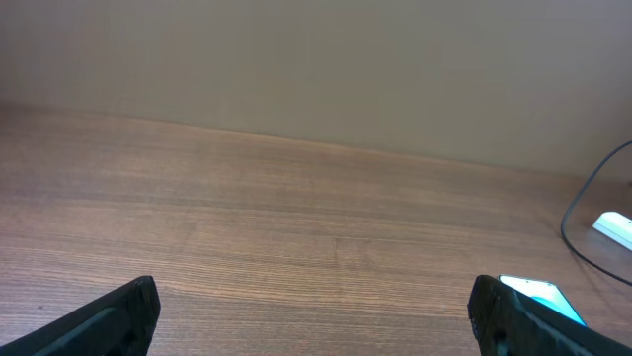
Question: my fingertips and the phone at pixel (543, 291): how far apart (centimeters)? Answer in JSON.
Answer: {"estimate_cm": 37.7}

